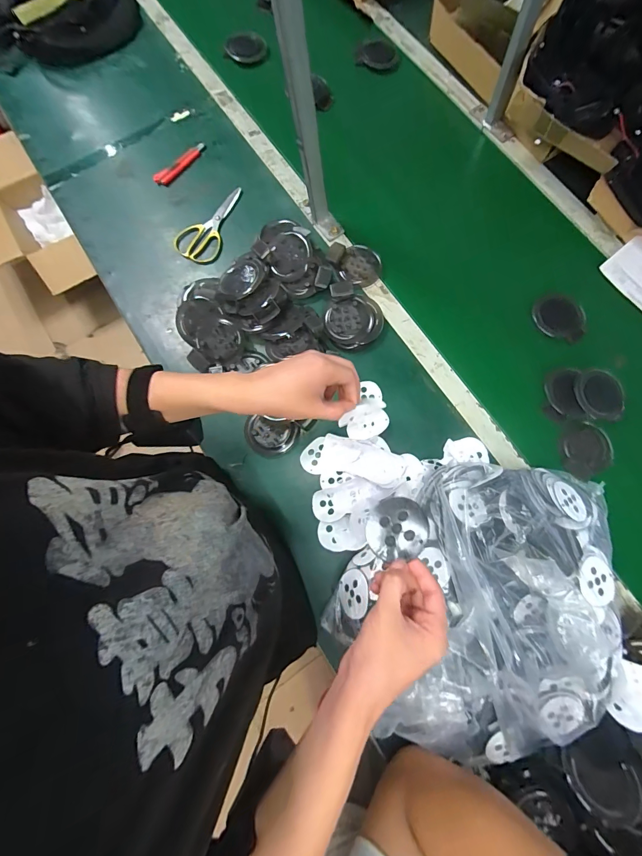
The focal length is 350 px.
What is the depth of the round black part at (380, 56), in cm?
78.4
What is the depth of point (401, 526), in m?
0.340
